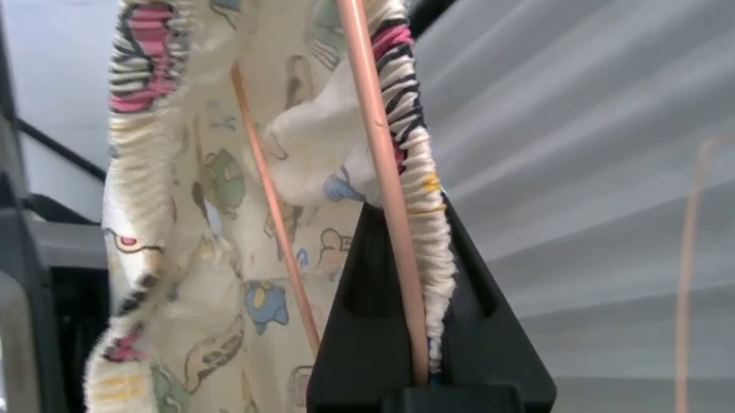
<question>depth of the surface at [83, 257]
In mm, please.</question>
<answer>The surface at [83, 257] sits about 718 millimeters away.</answer>
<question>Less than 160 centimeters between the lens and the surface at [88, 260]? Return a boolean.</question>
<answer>True</answer>
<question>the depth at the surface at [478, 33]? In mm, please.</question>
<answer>Around 1300 millimeters.</answer>
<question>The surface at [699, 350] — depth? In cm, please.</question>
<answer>The camera is 89.9 centimeters from the surface at [699, 350].</answer>
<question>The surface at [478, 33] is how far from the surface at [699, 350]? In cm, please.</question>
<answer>approx 104.4 centimeters</answer>
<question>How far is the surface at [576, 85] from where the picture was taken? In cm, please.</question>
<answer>I'd say 107.9 centimeters.</answer>
